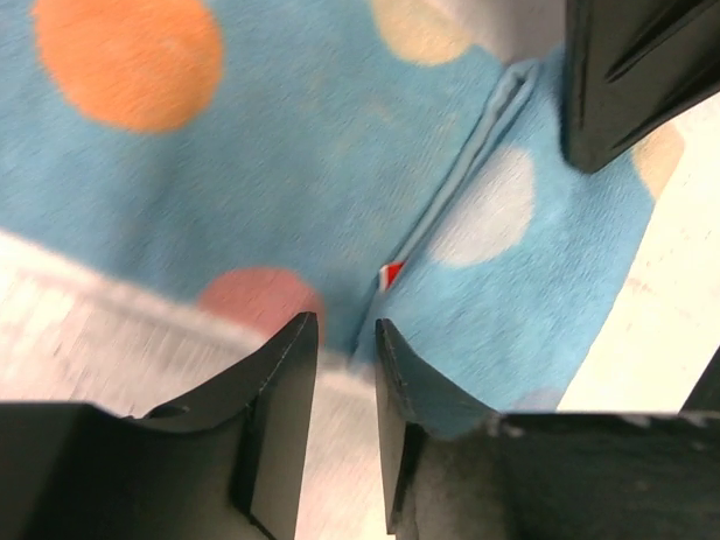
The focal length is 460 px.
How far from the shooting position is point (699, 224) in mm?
231

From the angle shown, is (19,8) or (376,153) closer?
(19,8)

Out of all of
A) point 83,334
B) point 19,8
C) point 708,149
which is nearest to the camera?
point 19,8

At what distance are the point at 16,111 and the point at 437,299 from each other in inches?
5.42

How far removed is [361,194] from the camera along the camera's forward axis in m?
0.163

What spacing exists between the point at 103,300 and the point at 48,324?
0.017m

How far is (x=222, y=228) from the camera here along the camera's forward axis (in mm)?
149

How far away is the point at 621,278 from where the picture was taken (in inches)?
6.81

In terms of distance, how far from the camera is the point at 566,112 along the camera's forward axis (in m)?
0.154

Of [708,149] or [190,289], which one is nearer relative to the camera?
[190,289]

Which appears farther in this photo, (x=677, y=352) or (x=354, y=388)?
(x=677, y=352)

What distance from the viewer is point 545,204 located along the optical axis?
161 mm

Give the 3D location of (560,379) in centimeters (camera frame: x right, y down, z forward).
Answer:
(7.8, 4.2, 17.6)

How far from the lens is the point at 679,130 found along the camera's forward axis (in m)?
0.211

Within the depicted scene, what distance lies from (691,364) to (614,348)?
0.217 feet

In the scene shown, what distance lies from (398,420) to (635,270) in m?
0.199

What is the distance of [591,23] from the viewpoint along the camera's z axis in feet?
0.413

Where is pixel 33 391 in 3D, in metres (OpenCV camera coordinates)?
(-0.101, 0.037, 0.140)

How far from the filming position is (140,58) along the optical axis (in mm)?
130

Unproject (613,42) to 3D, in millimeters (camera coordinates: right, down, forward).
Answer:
(72, -64, 129)

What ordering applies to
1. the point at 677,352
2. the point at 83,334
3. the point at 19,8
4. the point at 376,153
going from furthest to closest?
1. the point at 677,352
2. the point at 376,153
3. the point at 83,334
4. the point at 19,8

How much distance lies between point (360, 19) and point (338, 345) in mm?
113

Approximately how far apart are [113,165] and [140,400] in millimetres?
77
